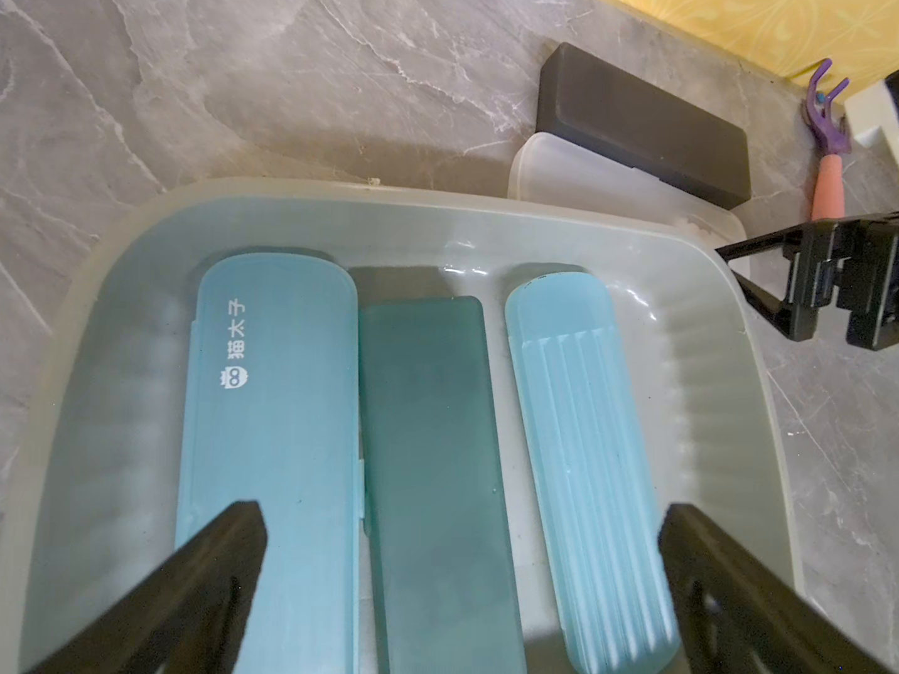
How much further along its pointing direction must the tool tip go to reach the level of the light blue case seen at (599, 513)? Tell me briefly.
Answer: 4.0 inches in the pointing direction.
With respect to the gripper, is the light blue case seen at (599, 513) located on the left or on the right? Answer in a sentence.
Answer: I'm going with right.
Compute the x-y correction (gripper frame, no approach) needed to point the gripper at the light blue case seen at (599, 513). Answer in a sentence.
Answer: The gripper should go 3.4 inches to the right and 5.2 inches down.
